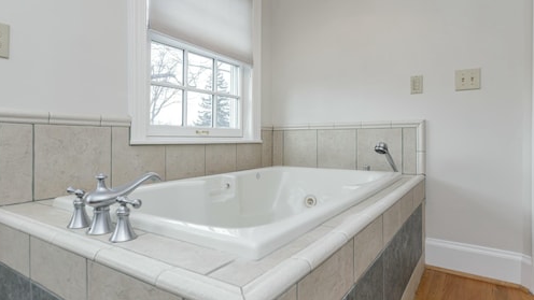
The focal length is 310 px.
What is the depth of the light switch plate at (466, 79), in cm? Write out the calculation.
Opposite edges: (454, 79), (481, 79)
Physical size ≈ 15.2 cm
Size in pixels = 481 - 454 = 27 px
Distance from the camera = focal length · physical size / size in pixels = 310 · 15.2 / 27 = 174.5 cm
